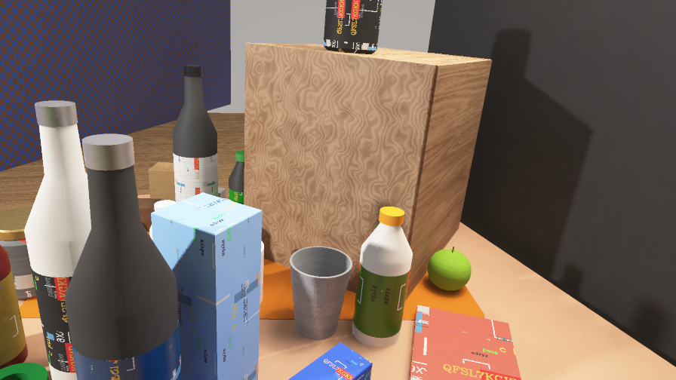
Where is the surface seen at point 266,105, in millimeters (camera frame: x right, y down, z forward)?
(-108, -128, 661)

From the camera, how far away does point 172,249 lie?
0.373 metres

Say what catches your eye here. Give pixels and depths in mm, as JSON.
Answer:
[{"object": "bottle", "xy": [382, 281], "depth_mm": 530}, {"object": "cup", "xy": [318, 292], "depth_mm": 531}]

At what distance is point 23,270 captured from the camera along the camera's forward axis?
0.576m

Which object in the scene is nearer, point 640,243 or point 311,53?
point 311,53

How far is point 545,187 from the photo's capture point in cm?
81.0

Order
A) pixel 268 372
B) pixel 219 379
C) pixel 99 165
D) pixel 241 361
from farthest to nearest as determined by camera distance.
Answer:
pixel 268 372 → pixel 241 361 → pixel 219 379 → pixel 99 165

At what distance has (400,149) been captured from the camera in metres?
0.575

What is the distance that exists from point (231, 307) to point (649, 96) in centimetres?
64.2

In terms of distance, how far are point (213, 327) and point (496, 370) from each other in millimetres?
344

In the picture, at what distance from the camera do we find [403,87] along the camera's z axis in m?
0.551

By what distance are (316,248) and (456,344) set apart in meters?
0.220

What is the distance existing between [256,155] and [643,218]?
0.593 meters

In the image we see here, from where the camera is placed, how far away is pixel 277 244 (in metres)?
0.728

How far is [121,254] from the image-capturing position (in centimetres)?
30.1

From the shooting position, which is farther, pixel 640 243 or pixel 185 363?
pixel 640 243

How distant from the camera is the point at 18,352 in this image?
1.588ft

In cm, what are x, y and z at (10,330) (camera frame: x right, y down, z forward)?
(-35.2, 15.1, 47.0)
